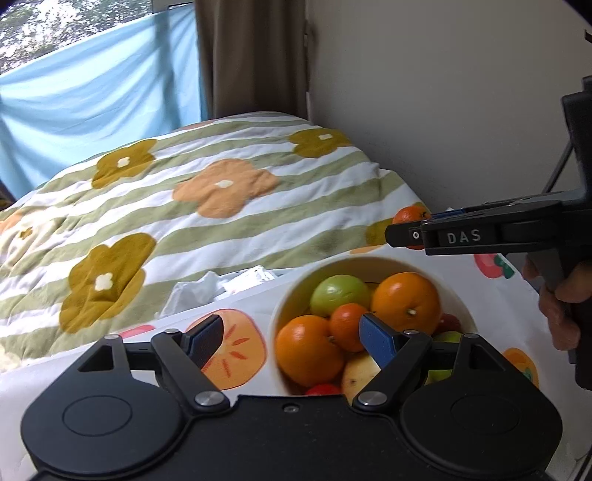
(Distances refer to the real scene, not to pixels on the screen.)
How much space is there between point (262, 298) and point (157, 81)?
133.8 centimetres

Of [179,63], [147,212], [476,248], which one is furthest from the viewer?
[179,63]

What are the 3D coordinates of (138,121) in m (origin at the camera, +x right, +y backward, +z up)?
(-0.776, -1.121, 0.686)

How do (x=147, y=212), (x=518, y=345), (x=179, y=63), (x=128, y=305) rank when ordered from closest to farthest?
1. (x=518, y=345)
2. (x=128, y=305)
3. (x=147, y=212)
4. (x=179, y=63)

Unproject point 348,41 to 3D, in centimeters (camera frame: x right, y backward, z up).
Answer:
(23.1, -84.8, 87.3)

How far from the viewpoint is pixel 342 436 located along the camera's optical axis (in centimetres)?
5.0

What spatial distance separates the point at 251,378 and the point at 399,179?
68.0 cm

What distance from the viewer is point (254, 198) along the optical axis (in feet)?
2.335

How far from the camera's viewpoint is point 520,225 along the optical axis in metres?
0.096

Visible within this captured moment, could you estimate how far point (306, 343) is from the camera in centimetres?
19.6

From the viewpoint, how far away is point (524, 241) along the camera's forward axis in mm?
96

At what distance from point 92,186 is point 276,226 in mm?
715

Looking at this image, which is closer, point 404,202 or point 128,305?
point 128,305

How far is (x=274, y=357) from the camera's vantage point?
0.684ft

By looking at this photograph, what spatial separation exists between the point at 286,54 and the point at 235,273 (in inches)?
46.03

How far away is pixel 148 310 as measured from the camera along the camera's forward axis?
454mm

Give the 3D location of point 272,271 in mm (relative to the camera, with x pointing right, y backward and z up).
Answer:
(-36, -522, -28)

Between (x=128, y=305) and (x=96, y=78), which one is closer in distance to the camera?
(x=128, y=305)

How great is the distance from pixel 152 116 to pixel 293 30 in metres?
0.820

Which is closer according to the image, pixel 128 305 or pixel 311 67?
pixel 128 305

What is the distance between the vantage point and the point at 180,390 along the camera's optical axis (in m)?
0.064

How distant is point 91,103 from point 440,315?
1.520 m

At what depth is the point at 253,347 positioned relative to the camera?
250 mm
